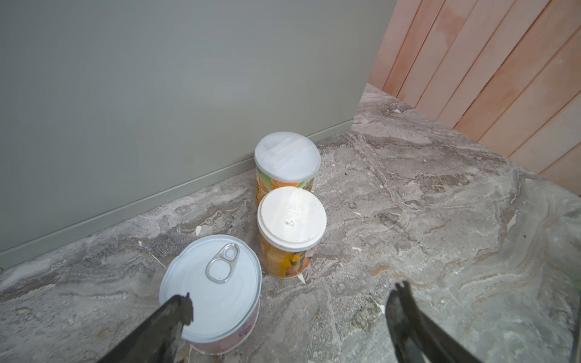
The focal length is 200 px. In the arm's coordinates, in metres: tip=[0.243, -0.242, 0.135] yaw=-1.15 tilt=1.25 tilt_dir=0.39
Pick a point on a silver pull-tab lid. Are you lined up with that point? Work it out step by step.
Silver pull-tab lid: pixel (227, 255)
Going straight down, the gripper lands at: (269, 353)
Error right in the picture ≈ -0.041 m
Error up in the picture ≈ 0.056 m
Picture right, in the arm's axes = (cos(yaw), sin(yaw)) = (cos(-1.15), sin(-1.15)) = (0.408, -0.913)
Picture up, in the arm's axes = (-sin(yaw), cos(yaw)) = (0.913, 0.408)
Move = error right × picture right + error up × picture up = -0.041 × (0.408, -0.913) + 0.056 × (0.913, 0.408) = (0.034, 0.060) m
Goal = tip + move = (0.243, -0.242) + (0.034, 0.060) = (0.277, -0.182) m
Length of the move = √(0.034² + 0.060²) = 0.069 m
Lined up (within 0.02 m)? 0.069 ≥ 0.02, so no
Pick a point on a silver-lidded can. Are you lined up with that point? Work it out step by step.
Silver-lidded can: pixel (215, 270)
Going straight down, the gripper lands at: (269, 353)
Error right in the picture ≈ -0.049 m
Error up in the picture ≈ 0.043 m
Picture right, in the arm's axes = (cos(yaw), sin(yaw)) = (cos(-1.15), sin(-1.15)) = (0.408, -0.913)
Picture up, in the arm's axes = (-sin(yaw), cos(yaw)) = (0.913, 0.408)
Move = error right × picture right + error up × picture up = -0.049 × (0.408, -0.913) + 0.043 × (0.913, 0.408) = (0.019, 0.062) m
Goal = tip + move = (0.243, -0.242) + (0.019, 0.062) = (0.262, -0.180) m
Length of the move = √(0.019² + 0.062²) = 0.065 m
Lined up (within 0.02 m)? 0.065 ≥ 0.02, so no
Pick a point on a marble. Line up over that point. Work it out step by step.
Marble: pixel (442, 217)
Going straight down, the gripper lands at: (269, 353)
Error right in the picture ≈ 0.261 m
Error up in the picture ≈ 0.158 m
Picture right, in the arm's axes = (cos(yaw), sin(yaw)) = (cos(-1.15), sin(-1.15)) = (0.408, -0.913)
Picture up, in the arm's axes = (-sin(yaw), cos(yaw)) = (0.913, 0.408)
Move = error right × picture right + error up × picture up = 0.261 × (0.408, -0.913) + 0.158 × (0.913, 0.408) = (0.251, -0.174) m
Goal = tip + move = (0.243, -0.242) + (0.251, -0.174) = (0.494, -0.416) m
Length of the move = √(0.251² + (-0.174)²) = 0.305 m
Lined up to begin with (within 0.02 m)? 0.305 ≥ 0.02, so no
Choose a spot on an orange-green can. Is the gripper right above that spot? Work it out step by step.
Orange-green can: pixel (291, 210)
Going straight down, the gripper lands at: (269, 353)
Error right in the picture ≈ 0.014 m
Error up in the picture ≈ 0.091 m
Picture right, in the arm's axes = (cos(yaw), sin(yaw)) = (cos(-1.15), sin(-1.15)) = (0.408, -0.913)
Picture up, in the arm's axes = (-sin(yaw), cos(yaw)) = (0.913, 0.408)
Move = error right × picture right + error up × picture up = 0.014 × (0.408, -0.913) + 0.091 × (0.913, 0.408) = (0.089, 0.024) m
Goal = tip + move = (0.243, -0.242) + (0.089, 0.024) = (0.332, -0.218) m
Length of the move = √(0.089² + 0.024²) = 0.092 m
Lined up (within 0.02 m)? 0.092 ≥ 0.02, so no
